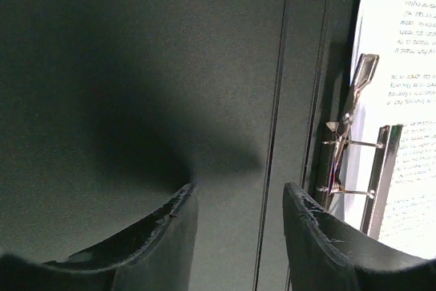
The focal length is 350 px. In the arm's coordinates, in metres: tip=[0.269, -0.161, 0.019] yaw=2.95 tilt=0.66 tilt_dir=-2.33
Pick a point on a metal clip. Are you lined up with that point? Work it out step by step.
Metal clip: at (338, 154)
Where the gripper would land if lowered straight down: (229, 183)
Gap right in the picture: about 0.060 m
Gap up in the picture: about 0.007 m
Picture right, in the arm's axes = (cos(yaw), sin(yaw)) = (cos(2.95), sin(2.95)) = (-0.982, 0.190)
Picture up, in the arm's axes = (-sin(yaw), cos(yaw)) = (-0.190, -0.982)
Move = gap right * picture right + gap up * picture up = 0.060 * (-0.982, 0.190) + 0.007 * (-0.190, -0.982) = (-0.060, 0.005) m
Goal = tip + move = (0.269, -0.161) + (-0.060, 0.005) = (0.209, -0.156) m
Length of the move = sqrt((-0.060)^2 + 0.005^2) = 0.060 m
Lined up (within 0.02 m)? 0.060 >= 0.02, so no
